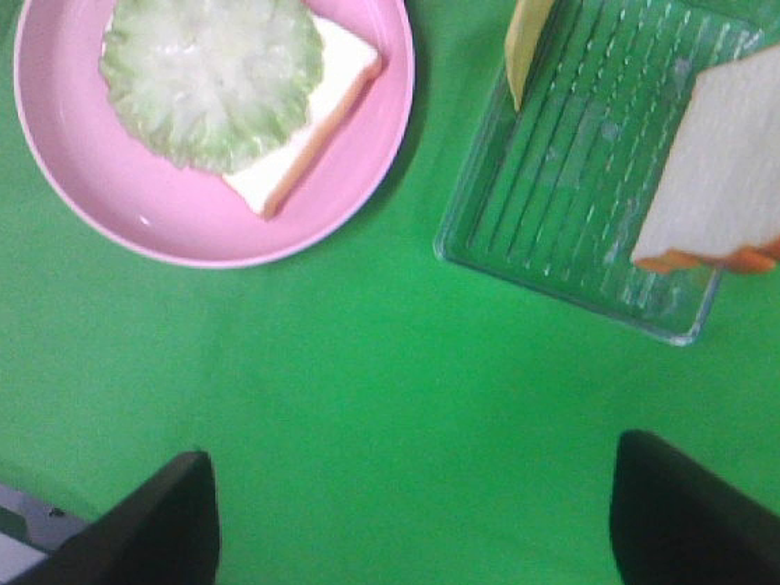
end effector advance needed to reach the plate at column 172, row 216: 277 mm.
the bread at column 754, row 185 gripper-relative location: 147 mm right, then 17 mm up, then 182 mm forward.
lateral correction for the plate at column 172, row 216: 119 mm left.
